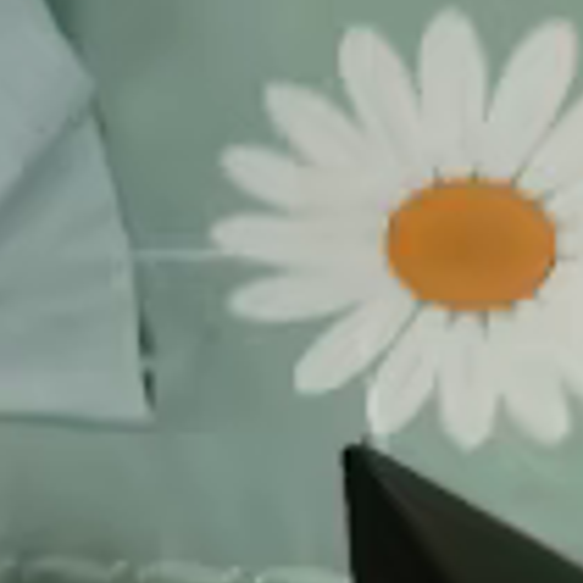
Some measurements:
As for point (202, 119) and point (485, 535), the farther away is point (202, 119).
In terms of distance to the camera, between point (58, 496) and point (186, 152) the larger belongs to point (58, 496).
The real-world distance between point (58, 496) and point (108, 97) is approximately 0.13 m.
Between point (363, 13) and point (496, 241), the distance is 0.06 m.
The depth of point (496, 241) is 0.31 m.
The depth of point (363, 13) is 0.28 m.
